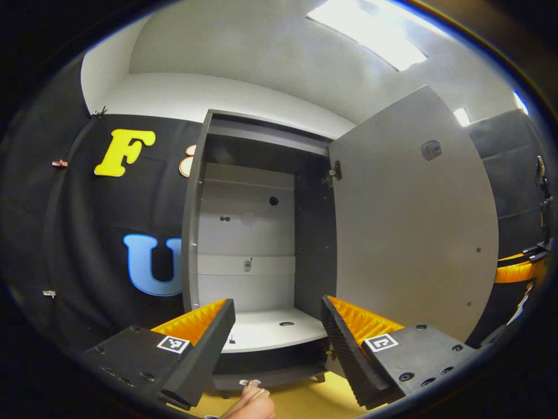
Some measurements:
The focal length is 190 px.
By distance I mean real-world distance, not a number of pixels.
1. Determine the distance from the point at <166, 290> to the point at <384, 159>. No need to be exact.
896 mm
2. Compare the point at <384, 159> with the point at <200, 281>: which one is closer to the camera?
The point at <384, 159>
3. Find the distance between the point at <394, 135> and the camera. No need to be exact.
296 mm
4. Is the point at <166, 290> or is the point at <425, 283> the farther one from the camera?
The point at <166, 290>
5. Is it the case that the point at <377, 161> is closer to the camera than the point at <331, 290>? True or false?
True
